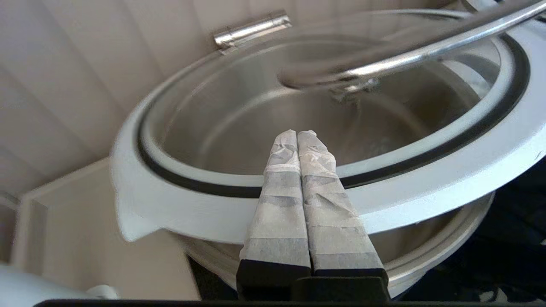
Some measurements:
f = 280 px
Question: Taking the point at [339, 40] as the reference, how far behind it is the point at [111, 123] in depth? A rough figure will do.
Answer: 3 inches

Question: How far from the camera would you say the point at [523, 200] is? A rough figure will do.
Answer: 13 inches

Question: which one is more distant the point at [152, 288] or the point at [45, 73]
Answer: The point at [45, 73]

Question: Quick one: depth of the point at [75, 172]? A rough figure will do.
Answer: 16 inches

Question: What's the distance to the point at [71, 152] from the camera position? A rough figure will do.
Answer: 17 inches

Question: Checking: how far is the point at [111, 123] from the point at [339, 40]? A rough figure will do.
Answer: 14 inches

